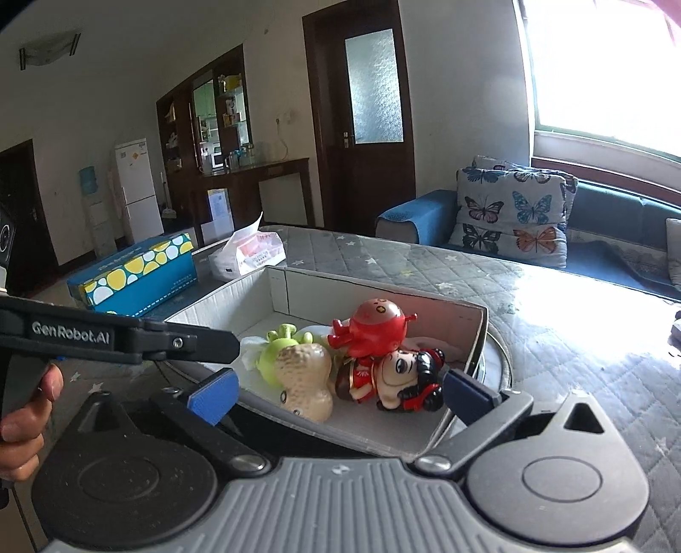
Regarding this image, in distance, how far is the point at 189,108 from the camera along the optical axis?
139.75 inches

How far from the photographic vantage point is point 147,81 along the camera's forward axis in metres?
3.367

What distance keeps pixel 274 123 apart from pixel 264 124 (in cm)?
14.9

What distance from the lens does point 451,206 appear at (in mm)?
1590

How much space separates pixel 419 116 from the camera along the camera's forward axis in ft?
5.982

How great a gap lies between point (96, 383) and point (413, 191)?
6.983 ft

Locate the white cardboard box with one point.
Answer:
[477, 336]

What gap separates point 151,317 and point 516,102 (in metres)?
2.033

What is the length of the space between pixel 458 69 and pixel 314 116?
124.7 cm

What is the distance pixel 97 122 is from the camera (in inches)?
117.81

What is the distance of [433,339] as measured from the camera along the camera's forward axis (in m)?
0.317

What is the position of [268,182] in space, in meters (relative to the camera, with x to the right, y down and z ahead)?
(-0.688, -1.073, 2.886)

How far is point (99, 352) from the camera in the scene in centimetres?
9.5

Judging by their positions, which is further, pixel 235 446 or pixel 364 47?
pixel 364 47

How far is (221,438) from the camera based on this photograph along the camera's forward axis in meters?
0.064

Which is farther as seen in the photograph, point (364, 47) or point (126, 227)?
point (126, 227)

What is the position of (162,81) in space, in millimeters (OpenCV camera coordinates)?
(-2601, -3117, 3323)

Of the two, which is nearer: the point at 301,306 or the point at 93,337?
the point at 93,337
